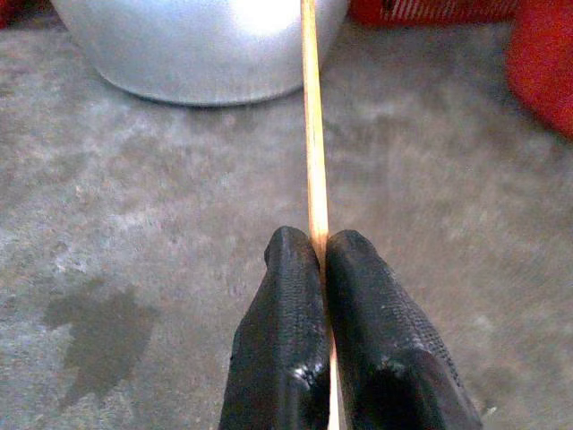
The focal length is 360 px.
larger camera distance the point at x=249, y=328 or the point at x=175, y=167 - the point at x=175, y=167
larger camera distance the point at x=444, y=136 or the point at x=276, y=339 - the point at x=444, y=136
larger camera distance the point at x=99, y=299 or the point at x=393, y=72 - the point at x=393, y=72
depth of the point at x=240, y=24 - 0.200 m
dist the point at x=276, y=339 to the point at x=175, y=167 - 0.176 m
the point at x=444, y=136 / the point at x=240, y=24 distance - 0.154 m
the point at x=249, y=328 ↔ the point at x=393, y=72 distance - 0.311 m
